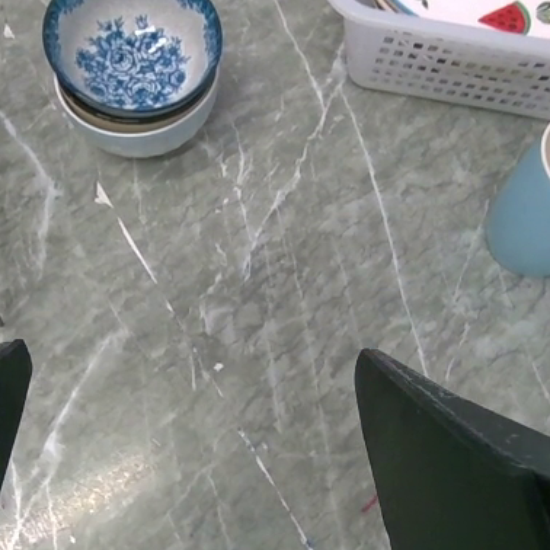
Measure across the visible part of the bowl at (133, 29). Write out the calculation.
Real size ≈ 11.9 cm
Edge pixels: (42, 39), (221, 39)
Apparent size = 221 - 42 = 179 px
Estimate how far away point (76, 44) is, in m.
0.405
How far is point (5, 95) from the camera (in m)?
0.479
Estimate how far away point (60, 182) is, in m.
0.446
